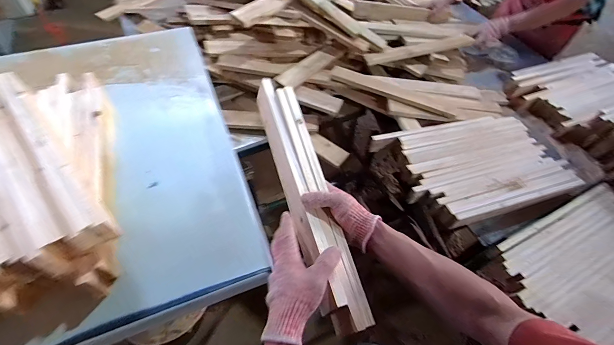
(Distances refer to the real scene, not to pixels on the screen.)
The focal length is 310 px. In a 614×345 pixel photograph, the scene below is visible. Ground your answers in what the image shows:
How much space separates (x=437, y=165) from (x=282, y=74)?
2.051 ft

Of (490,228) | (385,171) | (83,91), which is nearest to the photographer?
(83,91)

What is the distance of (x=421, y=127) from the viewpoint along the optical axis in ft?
3.646

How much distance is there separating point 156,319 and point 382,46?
121.4 centimetres

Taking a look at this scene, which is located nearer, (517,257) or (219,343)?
(517,257)

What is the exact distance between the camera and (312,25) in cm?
121.5

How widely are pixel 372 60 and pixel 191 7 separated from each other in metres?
0.751

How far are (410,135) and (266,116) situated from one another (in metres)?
0.611

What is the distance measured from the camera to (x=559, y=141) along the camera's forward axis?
1186 mm

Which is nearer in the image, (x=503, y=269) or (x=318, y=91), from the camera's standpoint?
(x=503, y=269)

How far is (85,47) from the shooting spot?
95.9 cm

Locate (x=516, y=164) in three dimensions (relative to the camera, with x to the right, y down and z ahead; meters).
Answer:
(0.694, -0.025, 1.020)

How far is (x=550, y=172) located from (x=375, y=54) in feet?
2.480

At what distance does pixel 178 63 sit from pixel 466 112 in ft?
3.531

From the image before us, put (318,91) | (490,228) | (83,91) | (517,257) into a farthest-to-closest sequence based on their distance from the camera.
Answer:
(318,91), (490,228), (517,257), (83,91)

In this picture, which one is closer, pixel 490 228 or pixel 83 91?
pixel 83 91

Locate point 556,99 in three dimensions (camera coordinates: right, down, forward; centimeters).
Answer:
(101.3, -29.5, 125.4)

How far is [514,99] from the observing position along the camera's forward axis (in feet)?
4.134

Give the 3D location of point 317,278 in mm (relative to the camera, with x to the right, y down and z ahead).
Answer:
(16, 153, 445)

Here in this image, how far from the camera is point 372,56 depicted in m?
1.278

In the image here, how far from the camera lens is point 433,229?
132.9 centimetres

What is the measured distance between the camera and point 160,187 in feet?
2.262

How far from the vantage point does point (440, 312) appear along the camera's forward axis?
47.3 centimetres
